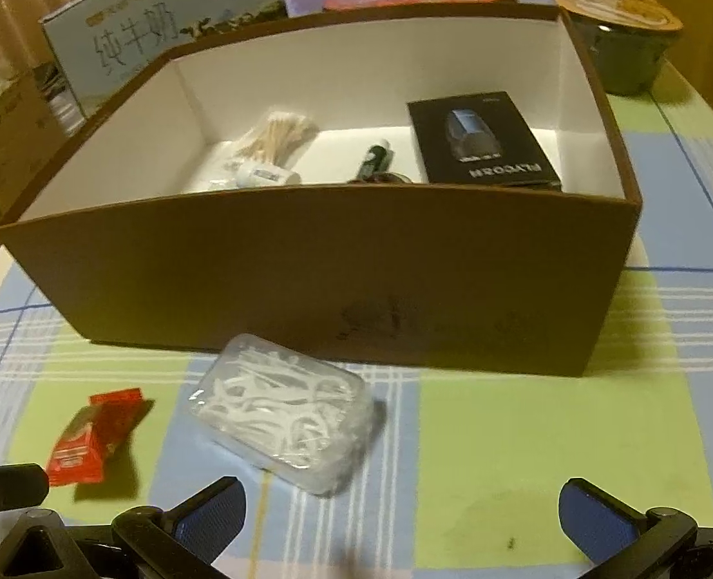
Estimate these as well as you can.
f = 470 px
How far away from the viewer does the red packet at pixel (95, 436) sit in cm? About 22.6 cm
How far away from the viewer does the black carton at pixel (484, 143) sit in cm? About 29.4 cm
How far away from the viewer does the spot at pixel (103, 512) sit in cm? About 22.4 cm
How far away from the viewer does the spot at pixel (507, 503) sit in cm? About 19.3 cm
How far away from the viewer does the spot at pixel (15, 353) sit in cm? About 33.0 cm
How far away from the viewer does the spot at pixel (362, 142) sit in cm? About 40.0 cm
